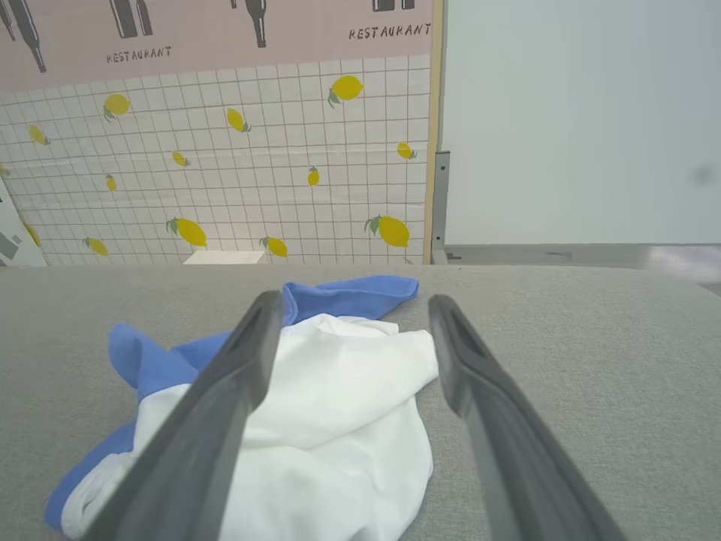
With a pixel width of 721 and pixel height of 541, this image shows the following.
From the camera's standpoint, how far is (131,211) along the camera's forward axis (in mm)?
1046

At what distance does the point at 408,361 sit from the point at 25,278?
0.589m

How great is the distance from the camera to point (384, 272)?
1.591 feet

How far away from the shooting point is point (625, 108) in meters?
0.935

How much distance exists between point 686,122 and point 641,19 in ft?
0.920

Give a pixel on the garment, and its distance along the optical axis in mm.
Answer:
(335, 420), 247 mm

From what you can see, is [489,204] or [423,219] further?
[489,204]

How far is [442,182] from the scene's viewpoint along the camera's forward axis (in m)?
1.028

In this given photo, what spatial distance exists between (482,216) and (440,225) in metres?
0.131

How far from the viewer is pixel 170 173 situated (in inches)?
38.49

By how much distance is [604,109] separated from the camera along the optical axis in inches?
37.08

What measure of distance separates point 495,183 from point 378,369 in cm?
91.7

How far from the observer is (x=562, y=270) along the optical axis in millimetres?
485

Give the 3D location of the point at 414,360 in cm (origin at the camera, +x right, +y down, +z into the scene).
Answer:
(4.4, 7.1, 29.9)

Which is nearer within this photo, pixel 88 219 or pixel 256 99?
pixel 256 99

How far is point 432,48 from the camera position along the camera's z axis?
0.788 metres

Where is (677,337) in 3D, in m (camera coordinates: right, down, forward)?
(0.305, 0.064, 0.363)

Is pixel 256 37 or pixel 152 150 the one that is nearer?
pixel 256 37
